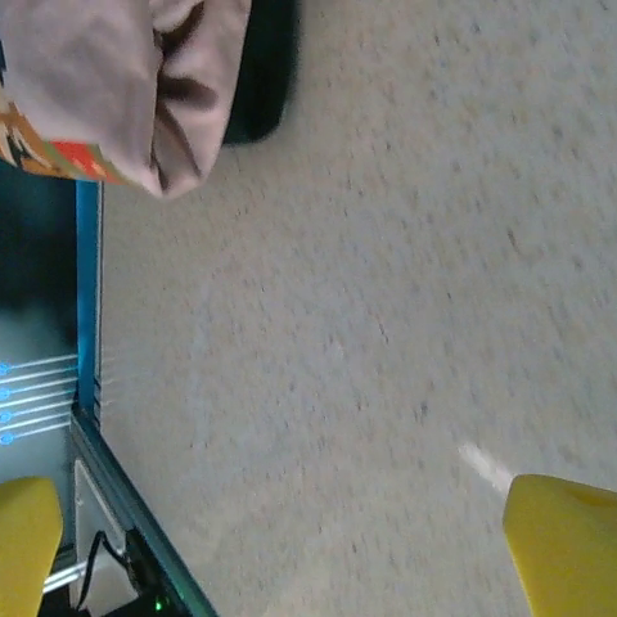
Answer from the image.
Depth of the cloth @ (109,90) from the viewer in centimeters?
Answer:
~21.4 cm
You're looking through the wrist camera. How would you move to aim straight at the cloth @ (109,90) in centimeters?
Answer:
7.2 cm to the left / 6.3 cm up
